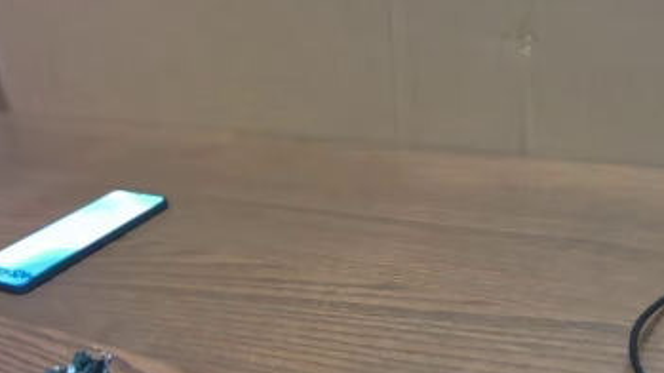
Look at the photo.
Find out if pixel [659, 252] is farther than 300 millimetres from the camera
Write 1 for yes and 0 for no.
1

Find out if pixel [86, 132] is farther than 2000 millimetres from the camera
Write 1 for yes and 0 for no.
0

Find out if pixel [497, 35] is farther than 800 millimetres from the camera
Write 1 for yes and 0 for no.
0

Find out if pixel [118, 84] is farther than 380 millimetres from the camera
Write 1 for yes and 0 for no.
1

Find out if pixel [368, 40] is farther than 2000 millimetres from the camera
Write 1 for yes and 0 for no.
0

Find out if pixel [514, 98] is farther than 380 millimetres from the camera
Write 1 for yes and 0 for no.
1

